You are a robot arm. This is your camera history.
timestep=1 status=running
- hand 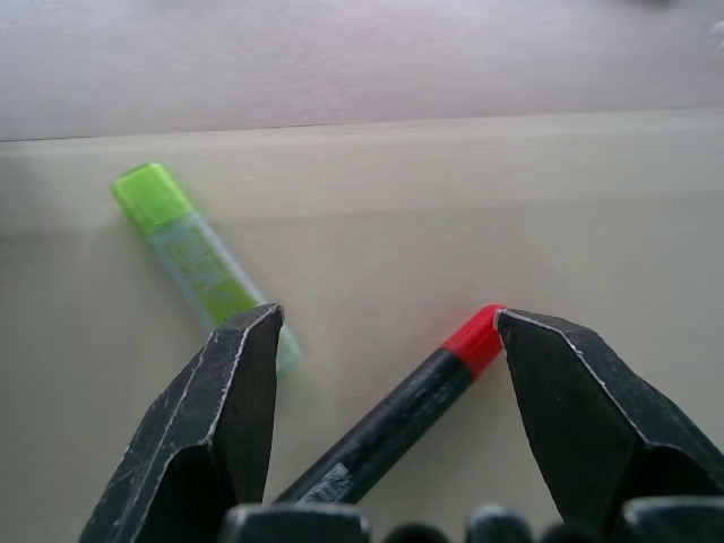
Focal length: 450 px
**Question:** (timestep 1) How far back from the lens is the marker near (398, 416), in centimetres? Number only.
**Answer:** 14.8

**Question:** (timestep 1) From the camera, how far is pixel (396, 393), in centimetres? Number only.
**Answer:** 15.3

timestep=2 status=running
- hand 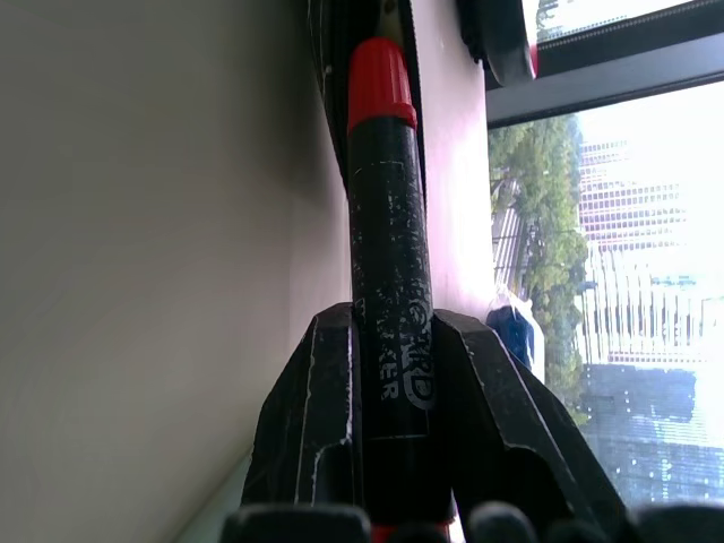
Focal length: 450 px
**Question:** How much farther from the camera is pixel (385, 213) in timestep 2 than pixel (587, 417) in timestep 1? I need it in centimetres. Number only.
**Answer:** 3.0

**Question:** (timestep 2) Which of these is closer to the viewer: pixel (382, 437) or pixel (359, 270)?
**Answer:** pixel (382, 437)

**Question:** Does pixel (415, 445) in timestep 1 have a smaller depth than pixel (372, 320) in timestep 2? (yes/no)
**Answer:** No.

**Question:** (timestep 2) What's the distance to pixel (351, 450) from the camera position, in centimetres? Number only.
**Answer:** 5.9

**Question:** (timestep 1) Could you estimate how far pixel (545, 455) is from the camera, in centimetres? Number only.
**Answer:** 7.9

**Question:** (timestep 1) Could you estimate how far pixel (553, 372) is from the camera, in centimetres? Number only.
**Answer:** 7.7

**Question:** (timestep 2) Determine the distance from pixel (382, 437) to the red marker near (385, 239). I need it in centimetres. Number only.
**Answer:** 4.0

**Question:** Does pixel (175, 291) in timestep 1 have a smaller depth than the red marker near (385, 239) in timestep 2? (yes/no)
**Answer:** No.

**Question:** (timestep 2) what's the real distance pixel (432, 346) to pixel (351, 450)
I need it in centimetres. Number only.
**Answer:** 3.0

